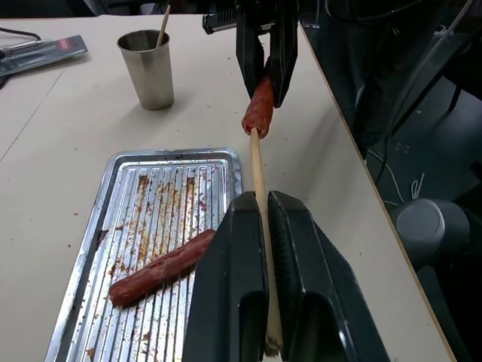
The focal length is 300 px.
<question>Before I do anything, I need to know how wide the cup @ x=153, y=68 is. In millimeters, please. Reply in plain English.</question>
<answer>The span of the cup @ x=153, y=68 from edge to edge is 55 mm.</answer>
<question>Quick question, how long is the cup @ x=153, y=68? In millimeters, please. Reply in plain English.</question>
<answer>End to end, the cup @ x=153, y=68 spans about 102 mm.</answer>
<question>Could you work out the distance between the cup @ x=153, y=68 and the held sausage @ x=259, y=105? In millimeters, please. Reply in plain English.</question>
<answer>The segment joining the cup @ x=153, y=68 and the held sausage @ x=259, y=105 has a length of 243 mm.</answer>
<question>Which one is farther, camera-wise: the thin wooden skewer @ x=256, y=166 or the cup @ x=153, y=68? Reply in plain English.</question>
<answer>Between the thin wooden skewer @ x=256, y=166 and the cup @ x=153, y=68, the one lying at greater depth is the cup.</answer>
